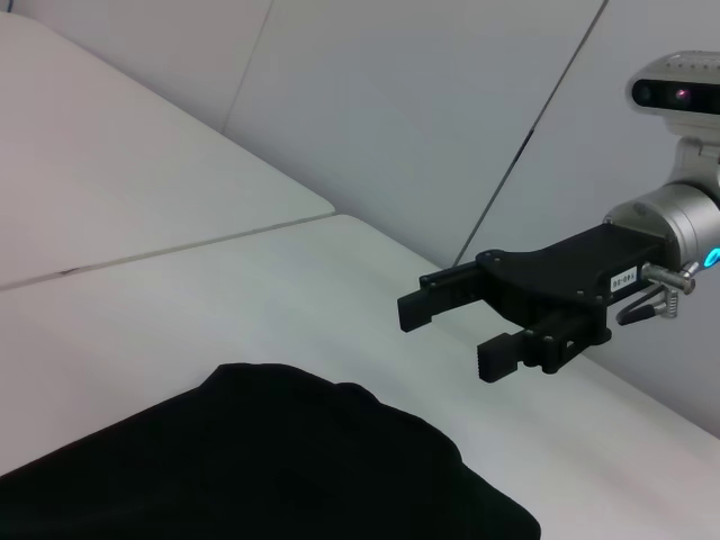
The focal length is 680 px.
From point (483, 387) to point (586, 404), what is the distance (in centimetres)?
14.1

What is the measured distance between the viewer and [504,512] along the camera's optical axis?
429 mm

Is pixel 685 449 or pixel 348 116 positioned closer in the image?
pixel 685 449

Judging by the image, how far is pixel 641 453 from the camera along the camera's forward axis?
2.112 feet

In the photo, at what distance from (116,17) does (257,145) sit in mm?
280

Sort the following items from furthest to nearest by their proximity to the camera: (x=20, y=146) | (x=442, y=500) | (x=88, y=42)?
(x=88, y=42) → (x=20, y=146) → (x=442, y=500)

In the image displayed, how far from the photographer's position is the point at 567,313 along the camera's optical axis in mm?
364

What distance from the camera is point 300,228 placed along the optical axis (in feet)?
2.51

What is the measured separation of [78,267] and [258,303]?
14.1 cm

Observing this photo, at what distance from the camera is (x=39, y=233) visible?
504 mm

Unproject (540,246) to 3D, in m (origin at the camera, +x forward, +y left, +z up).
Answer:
(0.830, -0.227, 0.033)

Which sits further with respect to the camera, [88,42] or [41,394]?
[88,42]

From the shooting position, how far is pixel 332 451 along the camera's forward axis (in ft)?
1.33

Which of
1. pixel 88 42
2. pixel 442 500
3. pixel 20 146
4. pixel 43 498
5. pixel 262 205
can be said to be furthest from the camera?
pixel 88 42

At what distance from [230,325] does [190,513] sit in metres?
0.20

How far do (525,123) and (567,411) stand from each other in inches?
13.58

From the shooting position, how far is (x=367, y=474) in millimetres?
404

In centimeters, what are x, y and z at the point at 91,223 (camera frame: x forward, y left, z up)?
(55.1, 20.8, 4.1)

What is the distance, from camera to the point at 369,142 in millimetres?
887

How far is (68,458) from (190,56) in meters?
0.75

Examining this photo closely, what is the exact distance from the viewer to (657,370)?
31.83 inches

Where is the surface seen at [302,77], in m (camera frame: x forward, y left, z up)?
(0.904, 0.066, 0.259)

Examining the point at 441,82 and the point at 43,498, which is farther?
the point at 441,82
